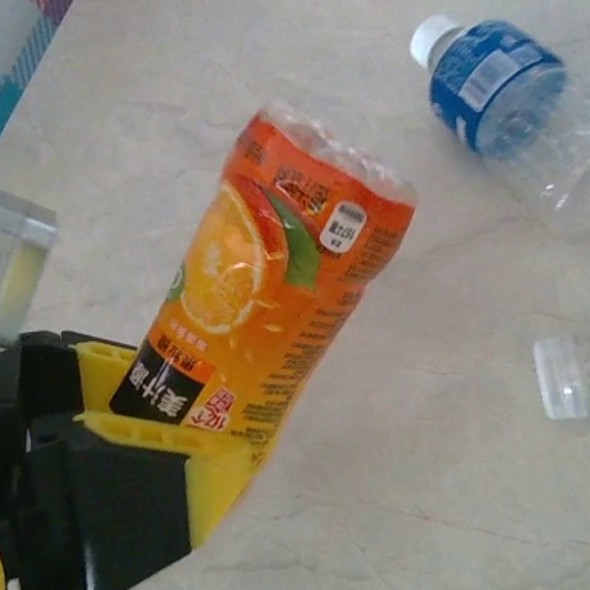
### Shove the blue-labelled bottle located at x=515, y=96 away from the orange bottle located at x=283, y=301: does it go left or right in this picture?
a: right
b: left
a

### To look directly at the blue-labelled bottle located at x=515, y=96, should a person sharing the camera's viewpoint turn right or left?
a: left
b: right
b

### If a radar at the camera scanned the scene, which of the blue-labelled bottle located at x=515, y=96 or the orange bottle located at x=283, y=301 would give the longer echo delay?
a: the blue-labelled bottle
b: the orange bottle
a

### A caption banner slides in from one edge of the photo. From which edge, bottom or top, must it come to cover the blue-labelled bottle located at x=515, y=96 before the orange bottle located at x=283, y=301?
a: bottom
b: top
b

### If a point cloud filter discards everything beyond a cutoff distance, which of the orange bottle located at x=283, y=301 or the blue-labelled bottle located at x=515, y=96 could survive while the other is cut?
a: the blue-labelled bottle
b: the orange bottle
b

